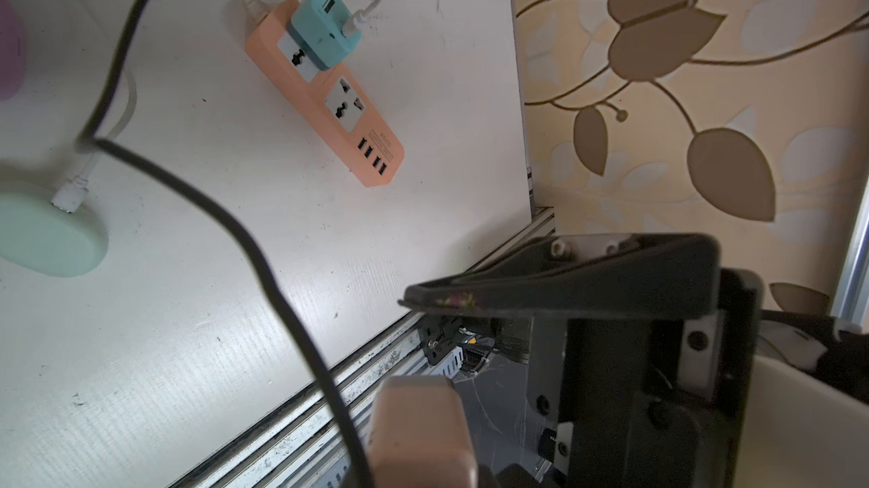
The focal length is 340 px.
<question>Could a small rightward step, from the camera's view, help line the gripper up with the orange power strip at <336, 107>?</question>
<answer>no</answer>
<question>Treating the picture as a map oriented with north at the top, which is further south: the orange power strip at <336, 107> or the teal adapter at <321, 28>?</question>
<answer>the orange power strip</answer>
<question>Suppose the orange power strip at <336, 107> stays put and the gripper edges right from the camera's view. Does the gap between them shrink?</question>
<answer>no</answer>
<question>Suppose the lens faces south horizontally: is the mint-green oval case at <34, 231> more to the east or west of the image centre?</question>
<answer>east</answer>
